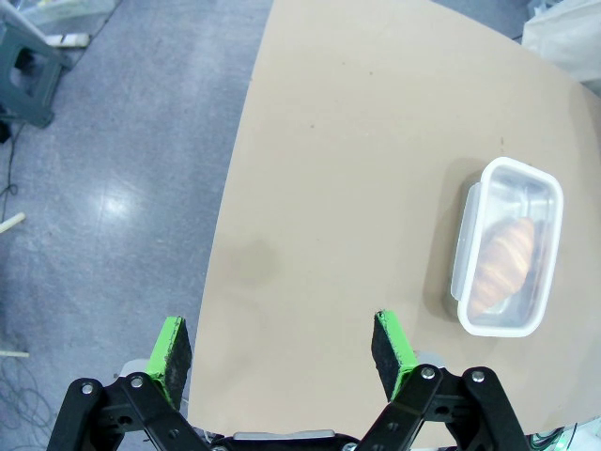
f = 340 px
distance from the spot at (282, 37) to the spot at (364, 205)? Report lengths in cm.
Answer:
21.4
distance from the spot at (96, 239) to the spot at (121, 43)? Report lengths in cm.
Answer:
81.1
distance from the spot at (439, 393) to the spot at (451, 324)? Report lengths in cm.
Answer:
33.1
Is the distance from the camera to the spot at (419, 54) greater than the distance to the spot at (96, 239)? Return a boolean.
Answer:
False
So which is further, the spot at (121, 43) or the spot at (364, 205)?
Answer:
spot at (121, 43)
